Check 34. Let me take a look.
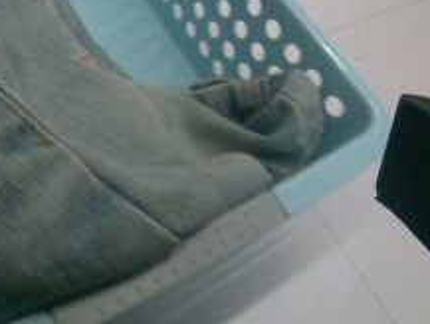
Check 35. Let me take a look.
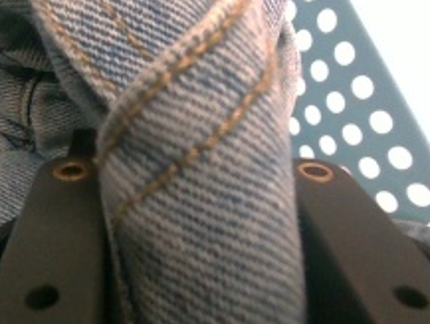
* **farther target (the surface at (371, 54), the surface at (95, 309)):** The surface at (371, 54).
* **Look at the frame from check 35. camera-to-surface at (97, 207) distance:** 7.2 cm.
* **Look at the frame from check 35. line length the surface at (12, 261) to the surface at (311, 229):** 4.7 cm.
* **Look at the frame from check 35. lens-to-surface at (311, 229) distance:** 7.4 cm.
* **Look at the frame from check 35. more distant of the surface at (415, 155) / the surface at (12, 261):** The surface at (415, 155).
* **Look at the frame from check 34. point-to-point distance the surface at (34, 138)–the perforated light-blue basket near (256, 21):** 14.0 cm.
